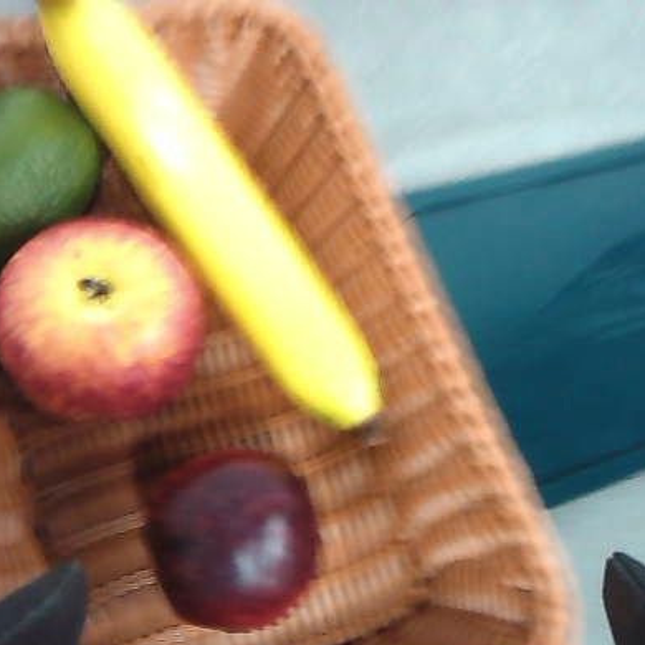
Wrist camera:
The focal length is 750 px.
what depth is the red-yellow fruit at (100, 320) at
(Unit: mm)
Depth: 239 mm.
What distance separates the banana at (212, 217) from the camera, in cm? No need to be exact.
It's roughly 28 cm from the lens.
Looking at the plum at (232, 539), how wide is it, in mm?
About 54 mm across.
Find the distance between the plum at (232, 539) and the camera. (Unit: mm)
The plum at (232, 539) sits about 233 mm away.
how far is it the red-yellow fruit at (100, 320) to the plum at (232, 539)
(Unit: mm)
I get 81 mm.
